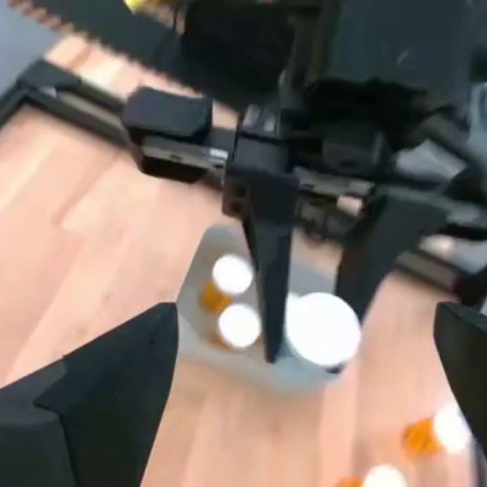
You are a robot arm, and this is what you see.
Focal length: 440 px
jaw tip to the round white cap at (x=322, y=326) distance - 48 mm
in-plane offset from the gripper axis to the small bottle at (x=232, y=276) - Left by 53 mm; down by 141 mm
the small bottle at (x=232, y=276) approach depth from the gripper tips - 350 mm
